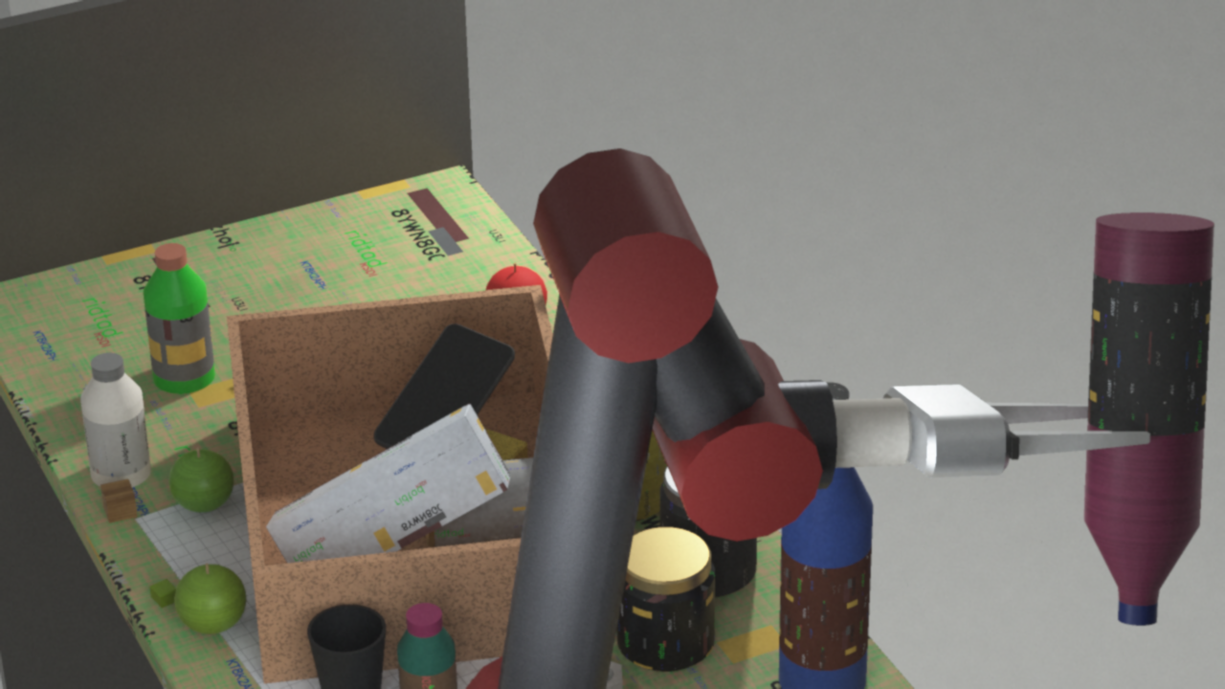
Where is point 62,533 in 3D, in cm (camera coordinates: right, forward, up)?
(-60.3, 347.3, -20.7)

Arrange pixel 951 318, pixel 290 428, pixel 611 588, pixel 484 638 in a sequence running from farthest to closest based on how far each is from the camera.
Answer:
pixel 951 318 > pixel 290 428 > pixel 484 638 > pixel 611 588

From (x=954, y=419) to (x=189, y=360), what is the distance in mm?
1012

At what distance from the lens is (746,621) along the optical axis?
279.9cm

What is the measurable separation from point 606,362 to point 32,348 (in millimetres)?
1117

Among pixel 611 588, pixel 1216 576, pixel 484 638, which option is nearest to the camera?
pixel 611 588

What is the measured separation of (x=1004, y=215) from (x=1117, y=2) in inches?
30.55

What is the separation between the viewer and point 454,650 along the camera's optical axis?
264.4cm

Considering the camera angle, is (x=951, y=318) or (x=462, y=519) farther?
(x=951, y=318)

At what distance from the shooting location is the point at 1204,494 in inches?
177.31

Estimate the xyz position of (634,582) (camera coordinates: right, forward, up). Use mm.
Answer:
(18, 2698, -203)

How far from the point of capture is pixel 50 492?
3438 mm

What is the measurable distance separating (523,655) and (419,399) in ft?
1.899

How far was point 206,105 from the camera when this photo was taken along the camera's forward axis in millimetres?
3274

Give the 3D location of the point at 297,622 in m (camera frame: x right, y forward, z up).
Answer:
(-0.269, 2.704, -0.237)

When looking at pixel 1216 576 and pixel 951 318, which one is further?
pixel 951 318

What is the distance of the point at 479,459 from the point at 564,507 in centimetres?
48.1

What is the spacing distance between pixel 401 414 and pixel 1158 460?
798 millimetres

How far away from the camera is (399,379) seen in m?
3.054

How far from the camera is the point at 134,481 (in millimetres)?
2975

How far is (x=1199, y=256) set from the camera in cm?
234.9

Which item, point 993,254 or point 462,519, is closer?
point 462,519

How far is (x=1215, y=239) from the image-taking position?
199.25 inches
